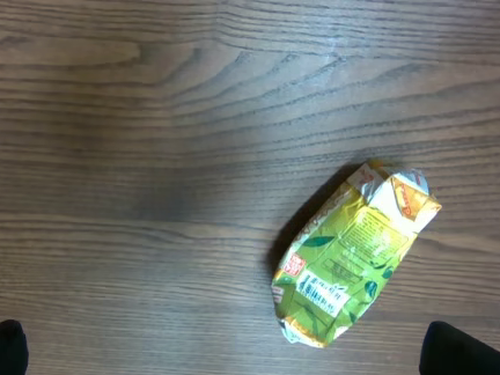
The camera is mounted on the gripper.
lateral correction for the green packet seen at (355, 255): right
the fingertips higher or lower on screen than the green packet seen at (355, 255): lower
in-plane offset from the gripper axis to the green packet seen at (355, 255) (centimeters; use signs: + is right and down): 9.0, 6.1
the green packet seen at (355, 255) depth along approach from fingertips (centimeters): 13.5
